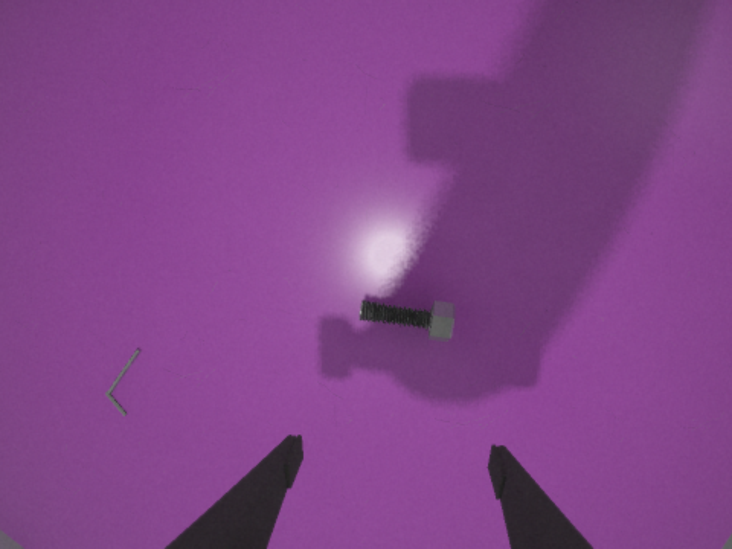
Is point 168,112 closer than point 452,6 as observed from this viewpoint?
No

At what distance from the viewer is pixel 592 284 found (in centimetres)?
20.1

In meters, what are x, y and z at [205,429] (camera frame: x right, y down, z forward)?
(-0.114, 0.108, 0.253)

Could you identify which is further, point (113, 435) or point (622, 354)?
point (113, 435)

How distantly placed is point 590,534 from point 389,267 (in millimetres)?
263

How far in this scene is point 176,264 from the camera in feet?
0.761

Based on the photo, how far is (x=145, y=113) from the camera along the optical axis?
0.217 metres

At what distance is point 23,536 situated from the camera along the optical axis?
0.362 metres

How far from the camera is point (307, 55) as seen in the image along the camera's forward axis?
19.9 cm

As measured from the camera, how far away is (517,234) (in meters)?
0.202

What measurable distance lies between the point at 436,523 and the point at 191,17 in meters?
0.377

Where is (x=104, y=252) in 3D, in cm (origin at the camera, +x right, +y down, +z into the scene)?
(-18.2, -1.5, 23.9)

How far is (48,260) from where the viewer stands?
0.249m

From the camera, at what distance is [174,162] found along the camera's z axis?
0.723 feet

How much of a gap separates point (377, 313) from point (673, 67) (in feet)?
0.765

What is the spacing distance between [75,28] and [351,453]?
1.227ft

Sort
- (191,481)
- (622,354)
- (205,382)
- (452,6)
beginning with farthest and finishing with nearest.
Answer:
(191,481), (205,382), (622,354), (452,6)
